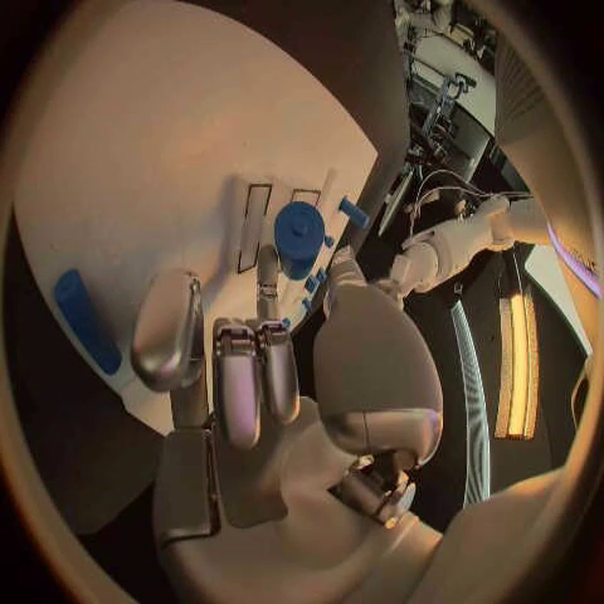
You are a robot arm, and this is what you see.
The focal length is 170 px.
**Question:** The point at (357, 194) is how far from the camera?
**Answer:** It's 27.4 centimeters away.

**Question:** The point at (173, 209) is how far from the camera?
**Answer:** It's 6.7 centimeters away.

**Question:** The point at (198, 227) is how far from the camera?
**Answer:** It's 8.6 centimeters away.

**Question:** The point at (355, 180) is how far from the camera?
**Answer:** It's 22.7 centimeters away.

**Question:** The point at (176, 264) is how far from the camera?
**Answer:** It's 8.6 centimeters away.

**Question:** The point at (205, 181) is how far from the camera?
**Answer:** It's 7.4 centimeters away.

